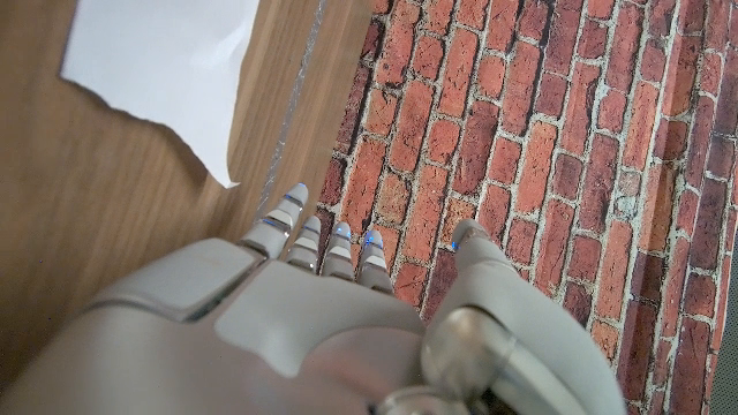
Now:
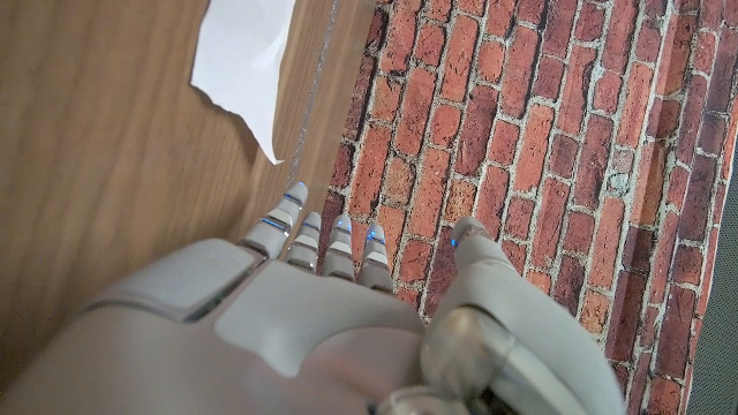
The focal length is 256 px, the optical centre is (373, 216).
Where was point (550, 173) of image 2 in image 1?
[554, 194]
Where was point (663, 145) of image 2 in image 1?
[671, 168]
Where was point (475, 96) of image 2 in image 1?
[475, 111]
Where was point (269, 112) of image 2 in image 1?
[225, 122]
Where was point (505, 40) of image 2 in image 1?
[506, 55]
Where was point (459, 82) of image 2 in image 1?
[458, 96]
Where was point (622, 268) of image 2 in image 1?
[631, 297]
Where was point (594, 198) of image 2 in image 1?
[600, 222]
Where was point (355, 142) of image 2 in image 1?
[347, 156]
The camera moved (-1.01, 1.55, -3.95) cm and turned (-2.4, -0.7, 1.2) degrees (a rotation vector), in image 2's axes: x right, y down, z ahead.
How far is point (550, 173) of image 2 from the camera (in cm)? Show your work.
Same point in image 1: (554, 194)
Lens distortion: small
With the camera's turn undone = (554, 194) rotated by (2.4, 0.7, -1.2) degrees = (559, 179)
Shift in x = 559 - 550 = 9 px, too small to triangulate
Estimated depth ≈ 56.1 cm
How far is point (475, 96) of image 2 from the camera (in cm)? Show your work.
Same point in image 1: (475, 111)
Lens distortion: small, but non-square pixels can throw off triangulation
Estimated depth ≈ 55.9 cm
